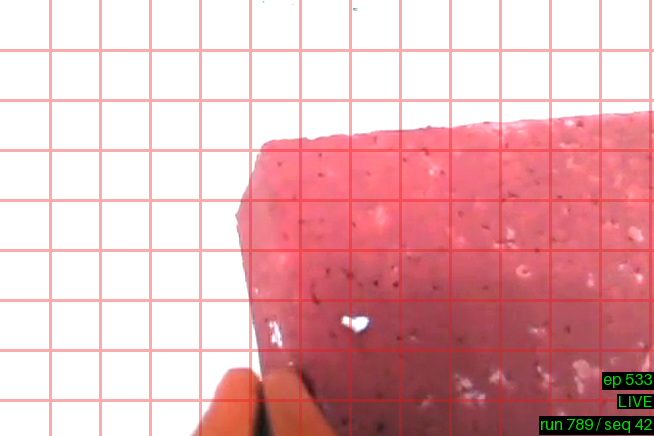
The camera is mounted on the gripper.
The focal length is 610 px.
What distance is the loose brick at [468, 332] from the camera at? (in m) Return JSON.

{"estimate_m": 0.114}

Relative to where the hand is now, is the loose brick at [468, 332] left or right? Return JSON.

{"estimate": "right"}

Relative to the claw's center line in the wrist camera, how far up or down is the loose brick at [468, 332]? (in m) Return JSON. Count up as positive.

{"up_m": 0.018}

